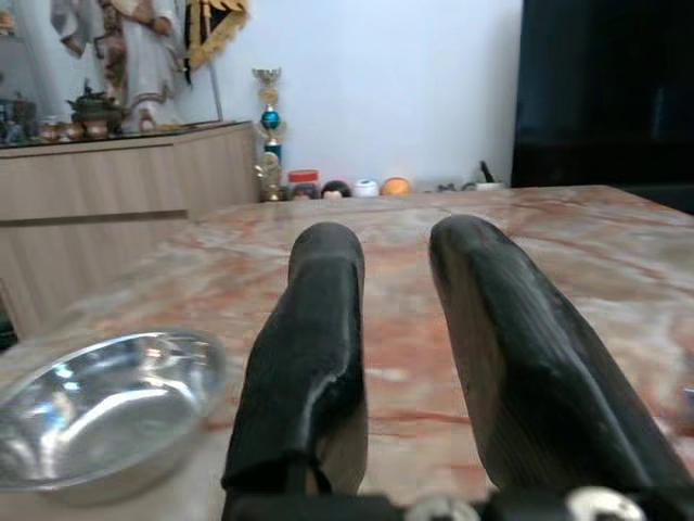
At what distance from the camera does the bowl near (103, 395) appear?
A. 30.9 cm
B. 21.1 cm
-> A.
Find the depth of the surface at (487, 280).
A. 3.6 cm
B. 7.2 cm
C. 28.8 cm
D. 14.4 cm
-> B.
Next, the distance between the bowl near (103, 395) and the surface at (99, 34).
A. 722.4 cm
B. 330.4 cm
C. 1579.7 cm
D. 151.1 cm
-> D.
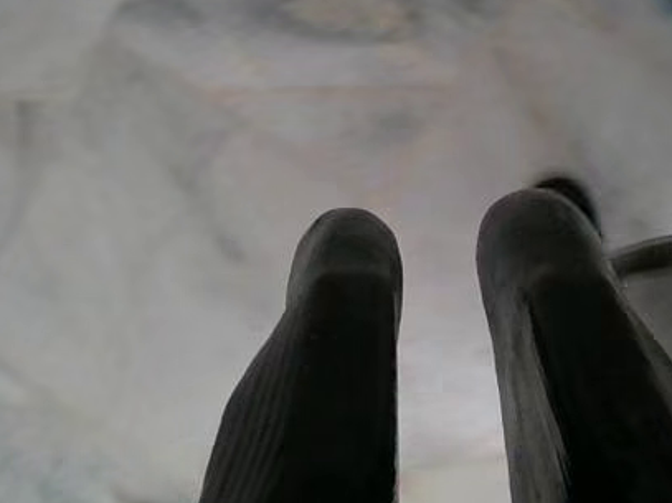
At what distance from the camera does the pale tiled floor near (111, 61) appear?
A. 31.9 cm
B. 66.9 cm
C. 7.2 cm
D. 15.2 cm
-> B.
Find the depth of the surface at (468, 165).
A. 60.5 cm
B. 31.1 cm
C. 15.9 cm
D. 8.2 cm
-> A.
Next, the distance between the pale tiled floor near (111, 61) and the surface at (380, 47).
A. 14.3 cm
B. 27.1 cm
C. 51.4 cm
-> B.
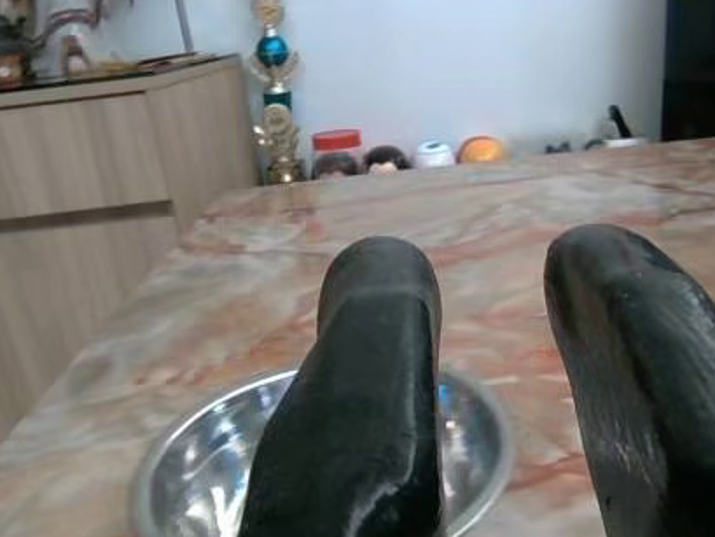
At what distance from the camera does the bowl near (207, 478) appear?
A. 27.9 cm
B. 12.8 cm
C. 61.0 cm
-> A.
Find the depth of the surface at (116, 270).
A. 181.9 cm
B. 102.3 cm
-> B.
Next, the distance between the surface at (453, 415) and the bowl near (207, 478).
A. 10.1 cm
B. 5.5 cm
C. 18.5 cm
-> A.
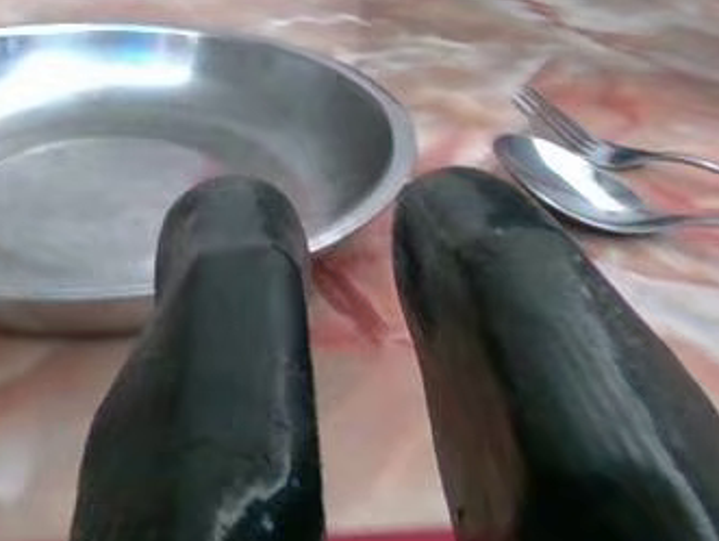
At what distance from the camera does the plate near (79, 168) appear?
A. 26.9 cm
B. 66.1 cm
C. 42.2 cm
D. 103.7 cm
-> A.
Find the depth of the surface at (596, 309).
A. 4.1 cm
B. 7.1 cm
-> B.
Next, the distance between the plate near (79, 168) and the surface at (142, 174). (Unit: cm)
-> 2.1 cm
